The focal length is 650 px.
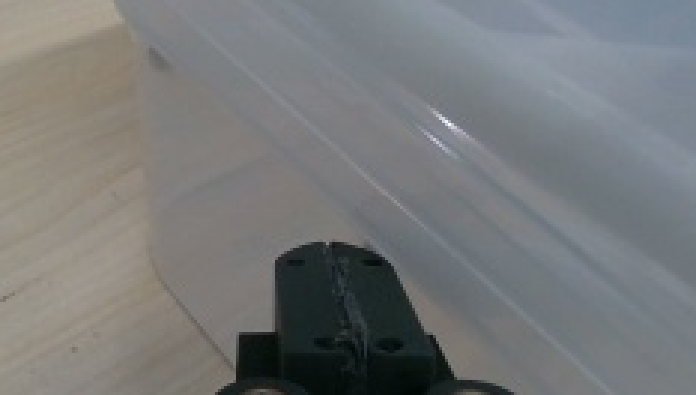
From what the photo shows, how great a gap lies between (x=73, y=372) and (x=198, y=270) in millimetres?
43

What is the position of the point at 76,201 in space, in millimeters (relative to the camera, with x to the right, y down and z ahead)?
(-87, 1, 200)

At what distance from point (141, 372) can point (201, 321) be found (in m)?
0.022

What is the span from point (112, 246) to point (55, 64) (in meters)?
0.093

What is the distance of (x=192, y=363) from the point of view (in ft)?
0.561

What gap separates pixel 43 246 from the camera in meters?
0.186

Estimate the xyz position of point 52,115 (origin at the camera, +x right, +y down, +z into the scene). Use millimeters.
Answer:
(-106, -29, 224)

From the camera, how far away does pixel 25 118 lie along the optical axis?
22.0 centimetres

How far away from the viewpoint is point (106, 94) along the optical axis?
9.29 inches

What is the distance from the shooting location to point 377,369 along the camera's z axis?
0.262 ft

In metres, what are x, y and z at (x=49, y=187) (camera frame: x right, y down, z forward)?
(-0.097, -0.004, 0.202)

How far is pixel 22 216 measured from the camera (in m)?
0.192

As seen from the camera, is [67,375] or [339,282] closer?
[339,282]

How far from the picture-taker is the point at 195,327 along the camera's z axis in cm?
17.9

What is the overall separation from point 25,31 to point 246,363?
0.718ft

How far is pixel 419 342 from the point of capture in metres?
0.084

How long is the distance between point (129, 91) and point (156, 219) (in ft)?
0.243

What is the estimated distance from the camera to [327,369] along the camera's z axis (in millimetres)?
80

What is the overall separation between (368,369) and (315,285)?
0.071ft
